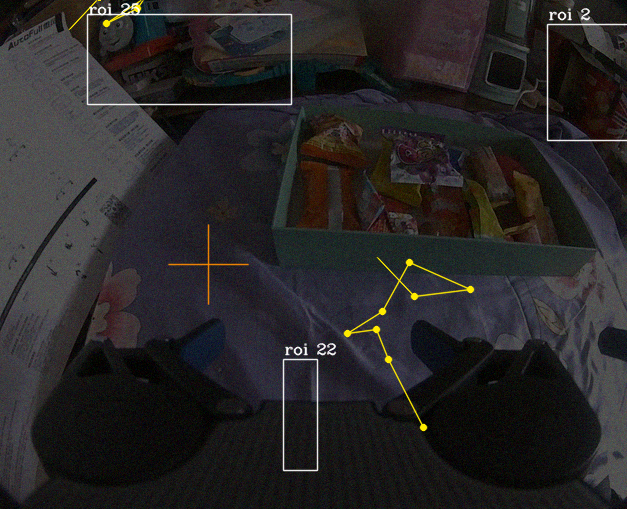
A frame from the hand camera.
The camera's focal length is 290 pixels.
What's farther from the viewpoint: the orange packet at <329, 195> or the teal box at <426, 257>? The orange packet
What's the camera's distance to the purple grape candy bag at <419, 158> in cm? 32.4 cm
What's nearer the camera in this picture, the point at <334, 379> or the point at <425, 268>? The point at <334, 379>
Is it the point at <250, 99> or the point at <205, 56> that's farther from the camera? The point at <250, 99>
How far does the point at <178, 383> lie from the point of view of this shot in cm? 6.6 cm
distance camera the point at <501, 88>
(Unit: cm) 52.2 cm
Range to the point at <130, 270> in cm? 28.9 cm
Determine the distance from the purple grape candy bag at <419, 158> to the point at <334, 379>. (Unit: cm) 26.4 cm
